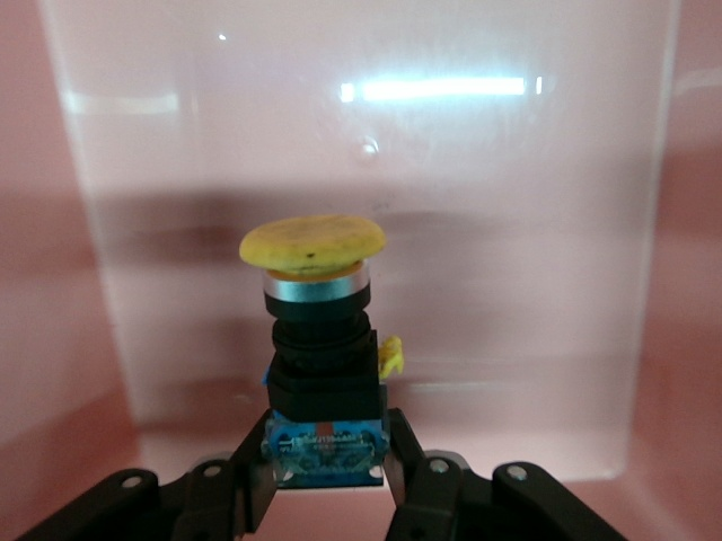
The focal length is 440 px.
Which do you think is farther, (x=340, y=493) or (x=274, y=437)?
(x=340, y=493)

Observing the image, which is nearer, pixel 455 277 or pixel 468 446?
pixel 455 277

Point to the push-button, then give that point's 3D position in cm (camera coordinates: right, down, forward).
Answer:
(320,360), at (-1.2, 2.5, 12.5)

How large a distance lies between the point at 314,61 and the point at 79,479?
18.0cm

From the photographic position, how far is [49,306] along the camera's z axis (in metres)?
0.153

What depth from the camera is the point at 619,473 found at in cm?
19.3

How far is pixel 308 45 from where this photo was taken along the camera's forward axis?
153mm

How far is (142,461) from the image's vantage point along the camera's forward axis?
198mm

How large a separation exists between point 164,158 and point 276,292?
0.270 ft

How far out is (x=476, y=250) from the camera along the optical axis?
0.561 feet

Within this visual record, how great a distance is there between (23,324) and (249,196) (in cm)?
8.6

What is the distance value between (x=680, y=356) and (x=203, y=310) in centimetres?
18.2

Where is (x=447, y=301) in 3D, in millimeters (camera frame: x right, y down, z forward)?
(34, 12, 177)

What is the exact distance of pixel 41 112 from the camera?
5.94 inches

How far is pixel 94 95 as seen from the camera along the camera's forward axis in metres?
0.158

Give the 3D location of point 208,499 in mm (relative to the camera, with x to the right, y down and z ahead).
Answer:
(-37, 54, 102)

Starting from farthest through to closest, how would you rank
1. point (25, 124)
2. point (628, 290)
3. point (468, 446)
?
1. point (468, 446)
2. point (628, 290)
3. point (25, 124)

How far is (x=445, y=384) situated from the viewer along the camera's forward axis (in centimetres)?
18.7
